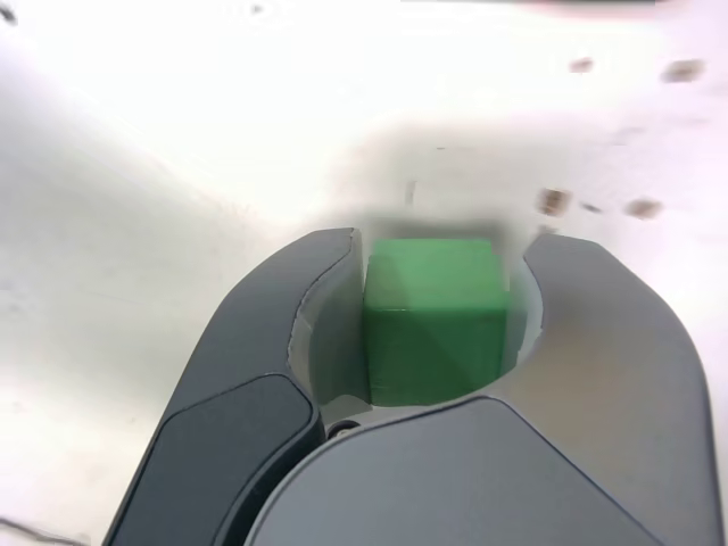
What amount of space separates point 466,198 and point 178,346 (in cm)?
18.2

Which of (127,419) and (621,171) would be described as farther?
(127,419)

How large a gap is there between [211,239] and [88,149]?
6.7 centimetres

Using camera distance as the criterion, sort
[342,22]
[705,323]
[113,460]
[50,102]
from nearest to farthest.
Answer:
1. [342,22]
2. [50,102]
3. [705,323]
4. [113,460]

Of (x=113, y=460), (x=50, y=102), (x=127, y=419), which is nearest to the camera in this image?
(x=50, y=102)

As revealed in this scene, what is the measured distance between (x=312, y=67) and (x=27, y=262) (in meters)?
0.19

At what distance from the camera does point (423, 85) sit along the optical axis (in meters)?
0.18

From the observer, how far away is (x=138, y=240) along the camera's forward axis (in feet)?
0.74

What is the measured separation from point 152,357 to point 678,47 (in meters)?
0.29

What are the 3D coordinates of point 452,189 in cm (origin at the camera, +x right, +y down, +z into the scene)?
(4.1, -3.8, 19.8)

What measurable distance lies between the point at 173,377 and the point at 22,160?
14.1 cm

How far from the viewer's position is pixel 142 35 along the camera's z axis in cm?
17.6

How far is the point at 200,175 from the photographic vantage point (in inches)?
8.04

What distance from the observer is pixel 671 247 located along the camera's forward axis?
0.20 m

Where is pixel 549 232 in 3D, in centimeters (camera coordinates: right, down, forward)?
(8.7, -1.9, 20.4)

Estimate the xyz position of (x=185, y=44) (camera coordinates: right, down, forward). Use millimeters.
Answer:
(-70, -92, 176)

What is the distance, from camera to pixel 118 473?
1.074 feet

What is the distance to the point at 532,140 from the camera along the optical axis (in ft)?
0.60

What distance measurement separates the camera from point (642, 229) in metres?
0.20

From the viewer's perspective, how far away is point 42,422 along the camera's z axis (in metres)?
0.30

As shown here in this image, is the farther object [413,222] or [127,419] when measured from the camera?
[127,419]

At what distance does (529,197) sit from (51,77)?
21.3cm
